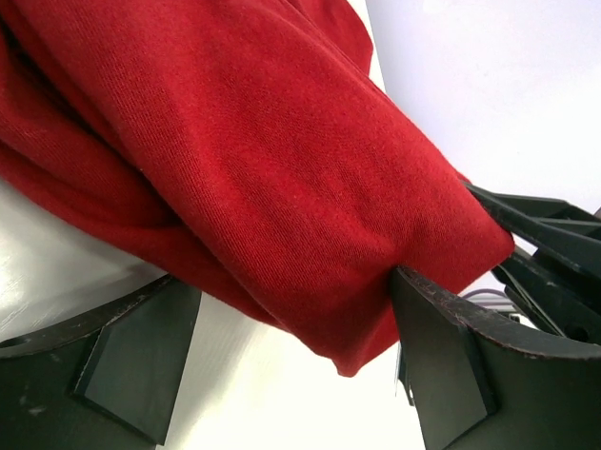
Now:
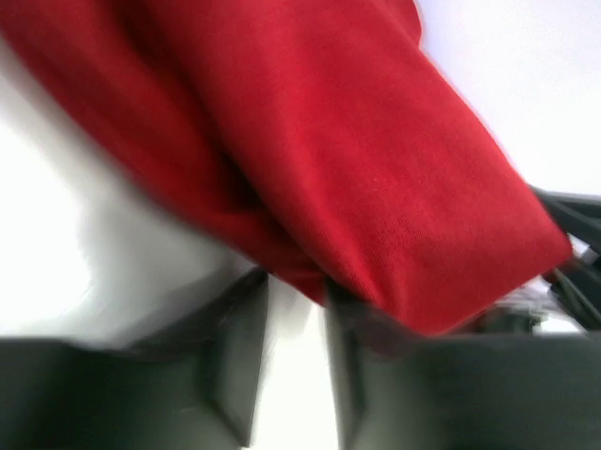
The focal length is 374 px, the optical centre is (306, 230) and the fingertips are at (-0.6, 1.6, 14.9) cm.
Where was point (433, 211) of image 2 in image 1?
[353, 220]
